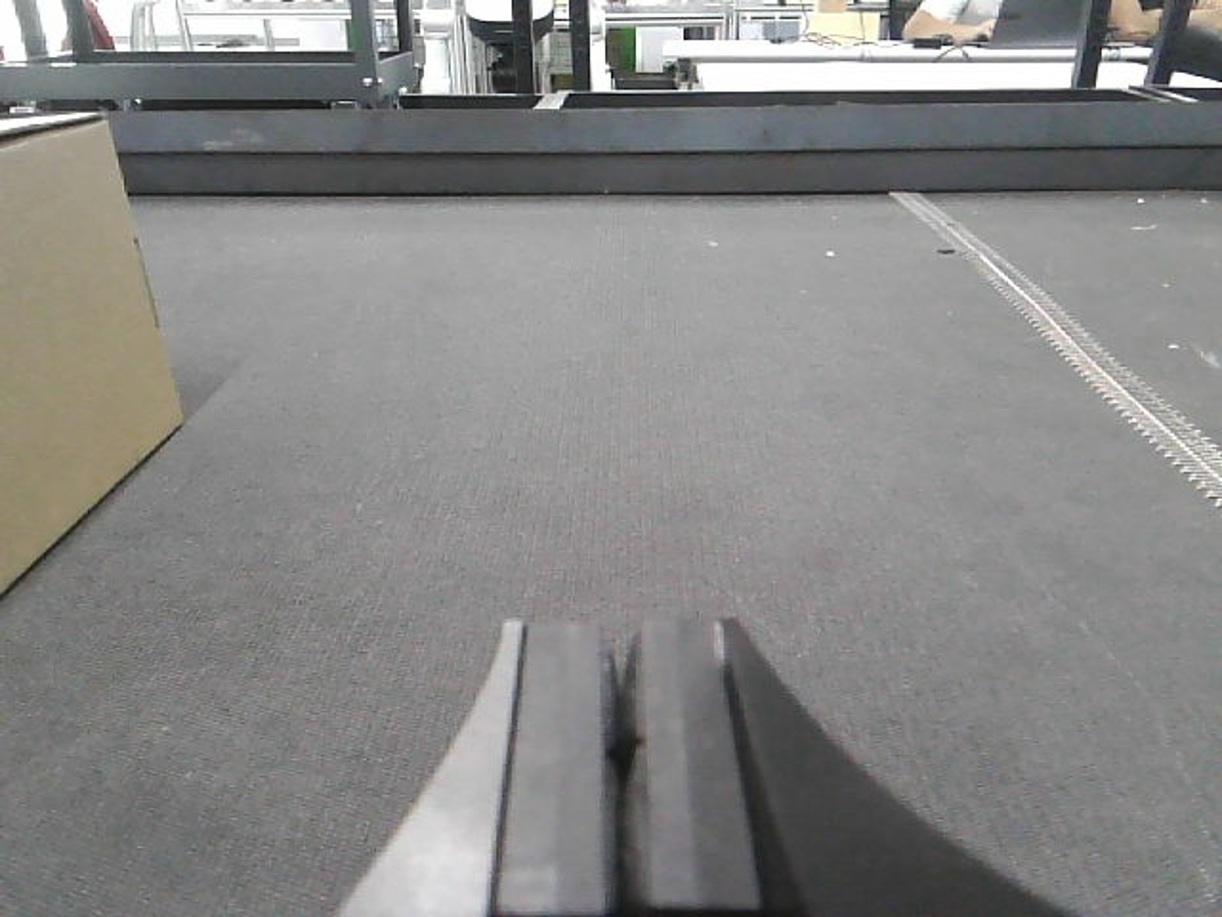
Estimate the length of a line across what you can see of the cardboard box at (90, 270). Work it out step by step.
True span ≈ 17.2 cm
Edges: (90, 117), (90, 507)
Span in pixels = 507 - 117 = 390 px
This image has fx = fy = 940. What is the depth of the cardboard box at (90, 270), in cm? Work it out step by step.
Distance from the camera = focal length × true span / span in pixels = 940 × 17.2 / 390 = 41.5 cm
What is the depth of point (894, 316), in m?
0.64
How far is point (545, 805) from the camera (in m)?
0.08
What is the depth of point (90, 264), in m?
0.42
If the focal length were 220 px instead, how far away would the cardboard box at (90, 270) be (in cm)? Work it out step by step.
Distance from the camera = focal length × true span / span in pixels = 220 × 17.2 / 390 = 9.7 cm
